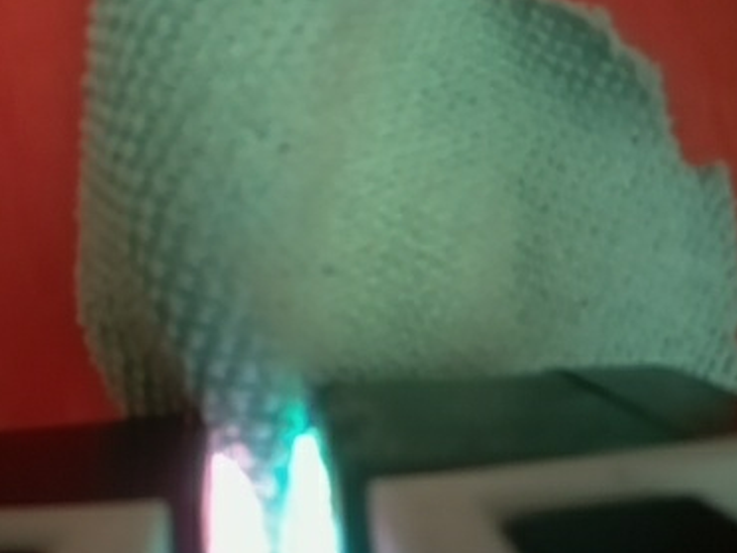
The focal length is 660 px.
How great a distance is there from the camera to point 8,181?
6.8 cm

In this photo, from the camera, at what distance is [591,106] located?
0.085 m

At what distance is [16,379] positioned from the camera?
0.069 metres

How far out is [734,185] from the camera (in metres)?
0.087

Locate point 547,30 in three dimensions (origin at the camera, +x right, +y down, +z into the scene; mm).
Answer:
(23, -31, 84)

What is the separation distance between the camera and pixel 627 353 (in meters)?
0.085

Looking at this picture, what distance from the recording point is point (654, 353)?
0.283 feet

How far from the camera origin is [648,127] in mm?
86

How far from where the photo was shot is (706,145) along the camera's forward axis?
87 millimetres

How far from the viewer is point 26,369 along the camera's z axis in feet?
0.227
